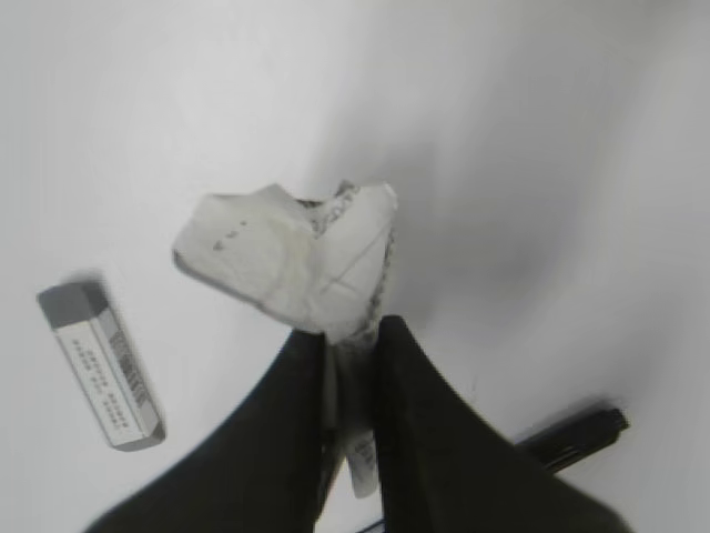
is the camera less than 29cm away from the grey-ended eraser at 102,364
Yes

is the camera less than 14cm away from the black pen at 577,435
No

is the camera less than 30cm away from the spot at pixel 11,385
Yes

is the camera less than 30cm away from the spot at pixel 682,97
Yes

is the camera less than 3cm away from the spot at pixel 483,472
No

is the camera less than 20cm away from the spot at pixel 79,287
Yes

